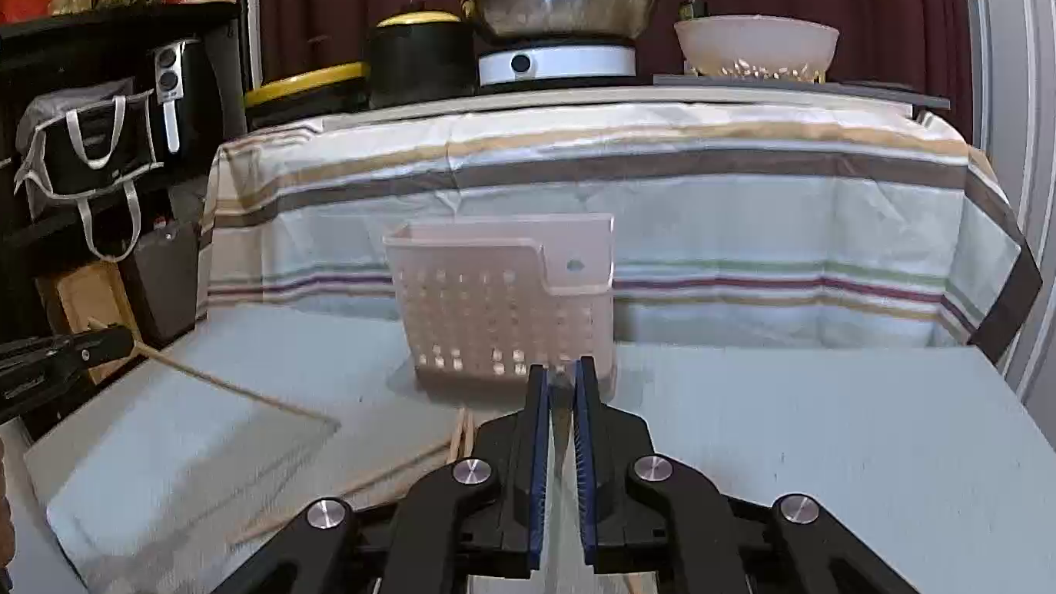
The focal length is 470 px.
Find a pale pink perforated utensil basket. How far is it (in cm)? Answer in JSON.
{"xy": [493, 297], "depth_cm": 36.7}
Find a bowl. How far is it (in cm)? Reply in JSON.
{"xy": [718, 44], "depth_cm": 52.2}
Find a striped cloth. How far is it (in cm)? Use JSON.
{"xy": [766, 224], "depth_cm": 48.5}
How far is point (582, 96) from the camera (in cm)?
58.7
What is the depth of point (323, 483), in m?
0.300
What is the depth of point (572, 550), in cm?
24.8
